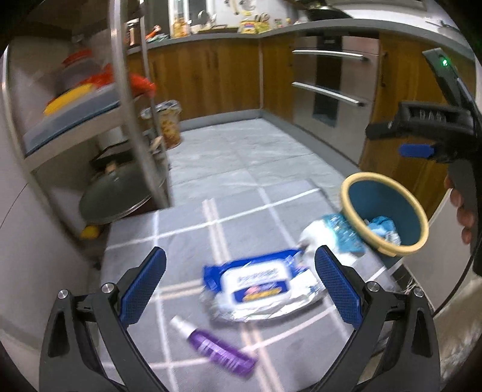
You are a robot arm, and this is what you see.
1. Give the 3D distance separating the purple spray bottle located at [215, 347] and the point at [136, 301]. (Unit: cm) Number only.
17.3
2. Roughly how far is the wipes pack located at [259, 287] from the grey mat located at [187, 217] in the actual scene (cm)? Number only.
21.7
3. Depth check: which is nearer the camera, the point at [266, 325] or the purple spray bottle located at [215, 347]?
purple spray bottle located at [215, 347]
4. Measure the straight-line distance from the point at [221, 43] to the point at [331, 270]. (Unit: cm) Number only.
156.7
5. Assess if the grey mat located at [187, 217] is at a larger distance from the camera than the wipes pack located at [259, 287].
yes
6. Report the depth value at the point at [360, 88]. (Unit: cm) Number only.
56.1
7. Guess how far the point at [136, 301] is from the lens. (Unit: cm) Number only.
6.7
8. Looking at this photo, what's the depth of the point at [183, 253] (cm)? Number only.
31.5
